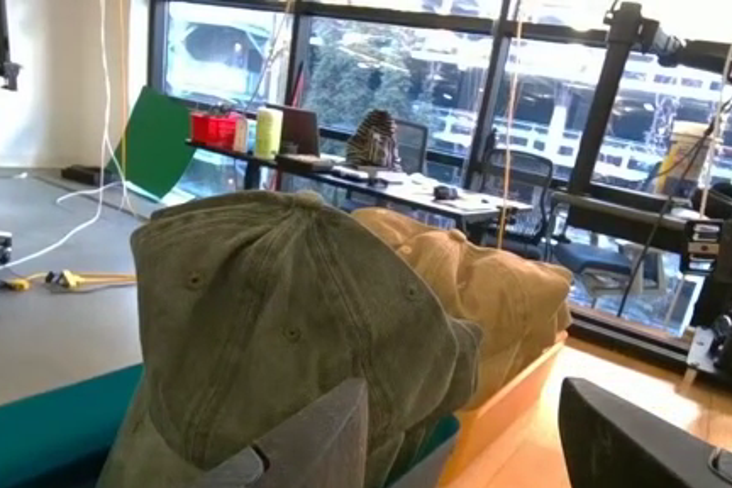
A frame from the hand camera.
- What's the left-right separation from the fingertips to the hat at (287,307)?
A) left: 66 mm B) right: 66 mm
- A)
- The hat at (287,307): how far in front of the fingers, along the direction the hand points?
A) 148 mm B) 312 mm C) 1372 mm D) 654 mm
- A)
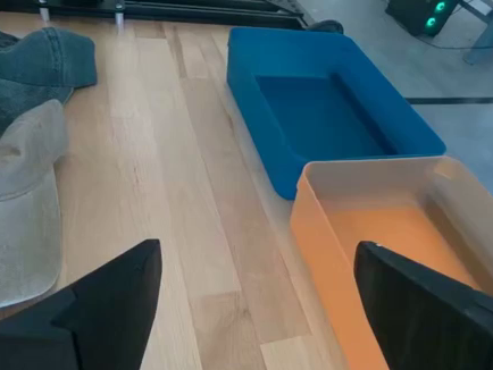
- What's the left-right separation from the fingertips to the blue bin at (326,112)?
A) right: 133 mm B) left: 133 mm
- A)
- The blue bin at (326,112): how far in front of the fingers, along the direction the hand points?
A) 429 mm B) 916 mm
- A)
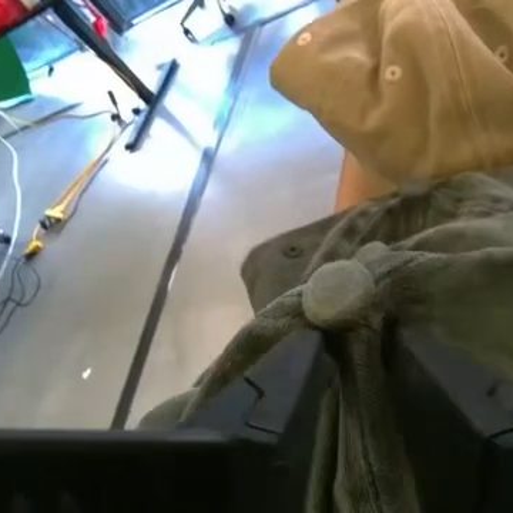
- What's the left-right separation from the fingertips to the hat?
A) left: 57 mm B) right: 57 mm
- B)
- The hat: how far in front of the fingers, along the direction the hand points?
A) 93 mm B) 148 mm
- B)
